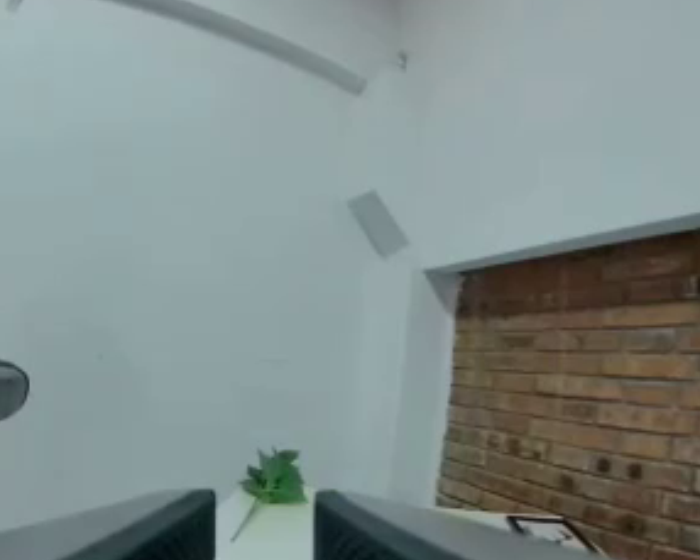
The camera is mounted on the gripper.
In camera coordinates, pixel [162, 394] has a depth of 84.9 centimeters.
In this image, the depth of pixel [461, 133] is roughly 122.4 centimeters.
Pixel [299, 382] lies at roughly 110.5 centimeters from the camera.
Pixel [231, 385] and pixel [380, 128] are 98.7 centimeters apart.
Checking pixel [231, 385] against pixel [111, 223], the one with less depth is pixel [111, 223].
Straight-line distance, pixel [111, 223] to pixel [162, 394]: 48.1 centimeters.
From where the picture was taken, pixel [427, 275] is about 126.9 centimeters away.
